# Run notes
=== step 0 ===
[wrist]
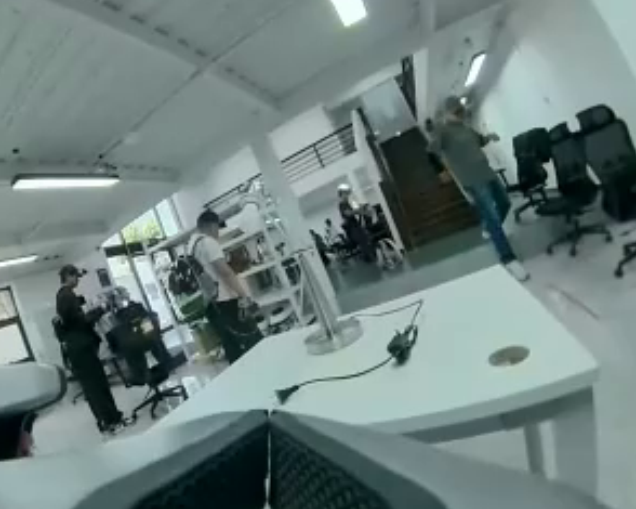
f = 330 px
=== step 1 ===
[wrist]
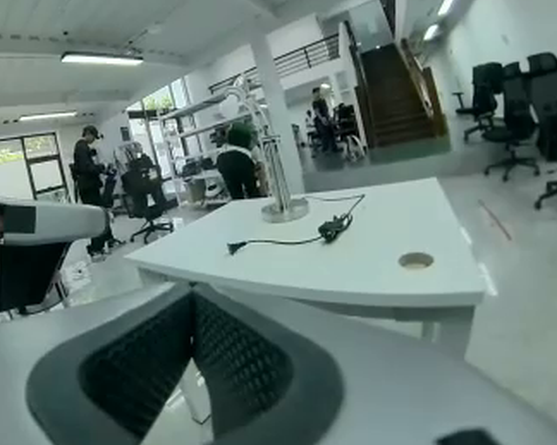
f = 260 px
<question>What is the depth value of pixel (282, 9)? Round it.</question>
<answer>Roughly 10 ft</answer>
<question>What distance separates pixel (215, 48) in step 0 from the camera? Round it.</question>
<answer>Roughly 8 ft</answer>
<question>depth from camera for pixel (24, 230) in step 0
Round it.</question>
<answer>Roughly 12 ft</answer>
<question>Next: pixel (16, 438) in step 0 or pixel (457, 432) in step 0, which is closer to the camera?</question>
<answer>Pixel (16, 438) in step 0</answer>
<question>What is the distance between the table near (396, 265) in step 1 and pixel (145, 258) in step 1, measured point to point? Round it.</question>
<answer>Roughly 2 ft</answer>
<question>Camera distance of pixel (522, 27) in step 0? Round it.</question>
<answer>Roughly 10 ft</answer>
